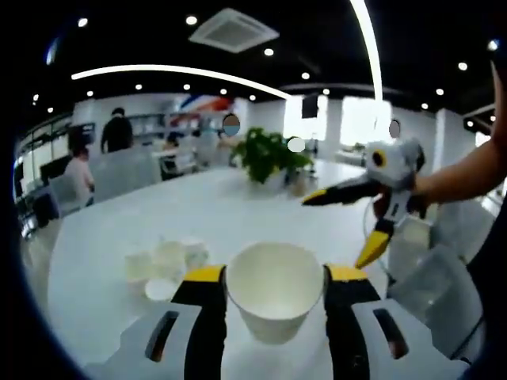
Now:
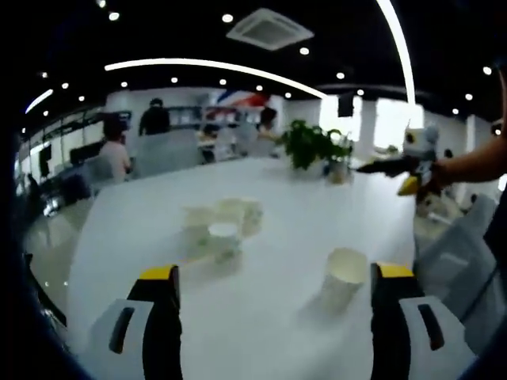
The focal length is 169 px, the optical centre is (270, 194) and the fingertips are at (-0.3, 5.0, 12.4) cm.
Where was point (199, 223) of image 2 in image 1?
[137, 277]
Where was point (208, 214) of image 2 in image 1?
[147, 262]
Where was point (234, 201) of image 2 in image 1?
[174, 244]
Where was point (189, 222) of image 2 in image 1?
[128, 274]
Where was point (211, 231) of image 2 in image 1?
[146, 290]
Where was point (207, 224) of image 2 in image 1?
[145, 277]
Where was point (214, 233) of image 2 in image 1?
[149, 294]
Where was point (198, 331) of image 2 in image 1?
out of view
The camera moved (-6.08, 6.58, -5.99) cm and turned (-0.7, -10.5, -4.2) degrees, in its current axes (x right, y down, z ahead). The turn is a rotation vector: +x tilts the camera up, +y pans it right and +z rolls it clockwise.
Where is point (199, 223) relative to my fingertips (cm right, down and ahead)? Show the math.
In image 1: (137, 277)
Lens distortion: too large to triangulate
Depth ~ 29.1 cm
Right of the camera ~ -13.2 cm
Down from the camera ~ 5.4 cm
Offset = (right, down, depth) - fingertips = (-13.2, 5.4, 29.1) - (-0.3, 5.0, 12.4) = (-12.9, 0.4, 16.7) cm
Is that point where the fingertips would close? no
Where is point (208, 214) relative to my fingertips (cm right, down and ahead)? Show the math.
In image 1: (147, 262)
Lens distortion: too large to triangulate
Depth ~ 32.2 cm
Right of the camera ~ -12.3 cm
Down from the camera ~ 3.9 cm
Offset = (right, down, depth) - fingertips = (-12.3, 3.9, 32.2) - (-0.3, 5.0, 12.4) = (-12.0, -1.1, 19.8) cm
Is that point where the fingertips would close? no
